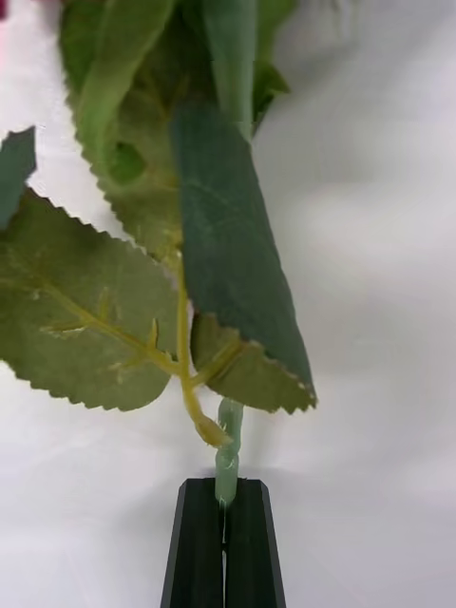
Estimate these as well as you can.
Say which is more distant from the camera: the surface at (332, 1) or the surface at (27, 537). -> the surface at (27, 537)
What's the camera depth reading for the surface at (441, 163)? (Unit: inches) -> ~3.3 inches
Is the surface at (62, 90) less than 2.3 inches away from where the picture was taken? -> no
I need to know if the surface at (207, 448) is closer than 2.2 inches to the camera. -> no
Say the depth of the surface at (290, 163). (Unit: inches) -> ~3.4 inches
